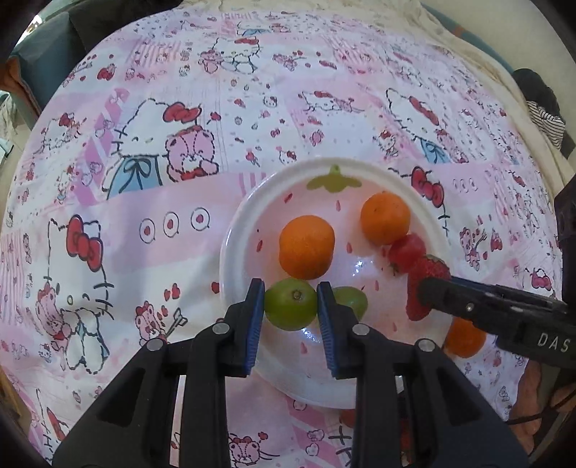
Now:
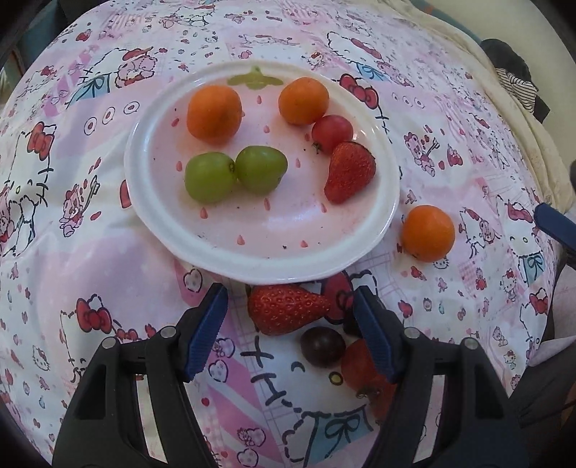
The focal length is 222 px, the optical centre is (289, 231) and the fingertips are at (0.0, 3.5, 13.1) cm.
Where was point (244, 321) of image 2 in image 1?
[331, 418]
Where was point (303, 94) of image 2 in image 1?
[391, 224]
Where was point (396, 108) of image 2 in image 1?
[456, 202]
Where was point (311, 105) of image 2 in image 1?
[397, 232]
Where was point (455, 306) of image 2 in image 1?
[475, 384]
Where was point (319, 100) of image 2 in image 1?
[404, 225]
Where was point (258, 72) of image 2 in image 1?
[337, 172]
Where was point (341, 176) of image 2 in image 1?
[416, 301]
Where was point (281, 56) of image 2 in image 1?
[353, 138]
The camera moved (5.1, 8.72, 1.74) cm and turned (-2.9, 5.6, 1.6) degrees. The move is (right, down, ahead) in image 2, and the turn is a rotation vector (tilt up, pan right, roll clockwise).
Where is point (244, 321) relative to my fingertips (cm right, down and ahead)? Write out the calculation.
In image 1: (331, 418)
Lens distortion: too large to triangulate
Depth by eye: about 11.7 cm
Right of the camera: about -2.6 cm
Down from the camera: about 5.1 cm
Offset = (right, down, depth) - fingertips = (-2.6, 5.1, 11.7) - (0.0, 3.5, 13.1) = (-2.6, 1.6, -1.4) cm
Between the fingers? maybe
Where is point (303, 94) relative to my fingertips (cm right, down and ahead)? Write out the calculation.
In image 1: (391, 224)
Lens distortion: too large to triangulate
Depth by eye: about 14.6 cm
Right of the camera: about 1.0 cm
Down from the camera: about -10.4 cm
Offset = (right, down, depth) - fingertips = (1.0, -10.4, 14.6) - (0.0, 3.5, 13.1) = (1.0, -13.9, 1.5) cm
Between the fingers? no
